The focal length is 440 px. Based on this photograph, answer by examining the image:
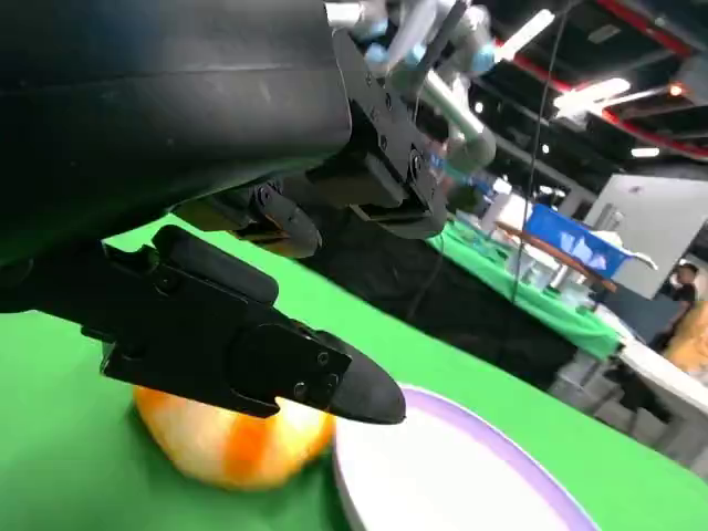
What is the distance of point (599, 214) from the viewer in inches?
60.37

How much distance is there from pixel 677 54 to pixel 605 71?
1190 millimetres

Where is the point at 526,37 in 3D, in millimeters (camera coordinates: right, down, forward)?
(1997, -2782, 5194)

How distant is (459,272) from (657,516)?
55.7cm

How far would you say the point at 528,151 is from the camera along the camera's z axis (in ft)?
19.158

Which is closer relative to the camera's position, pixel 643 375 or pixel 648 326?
pixel 643 375

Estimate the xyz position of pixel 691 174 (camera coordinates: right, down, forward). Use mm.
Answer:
(3891, -1095, 5047)

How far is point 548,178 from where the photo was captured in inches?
228.80

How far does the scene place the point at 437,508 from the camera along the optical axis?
25.7 centimetres

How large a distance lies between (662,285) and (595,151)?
17.266ft

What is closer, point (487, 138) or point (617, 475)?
point (617, 475)

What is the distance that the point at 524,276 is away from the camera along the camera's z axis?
37.91 inches

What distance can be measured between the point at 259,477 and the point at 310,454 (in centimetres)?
3.0

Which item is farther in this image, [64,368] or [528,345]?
[528,345]

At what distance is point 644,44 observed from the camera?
456.0 centimetres

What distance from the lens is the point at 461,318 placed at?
94.1 centimetres

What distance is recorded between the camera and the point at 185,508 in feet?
0.586

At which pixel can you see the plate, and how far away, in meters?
(464, 486), 0.290 meters
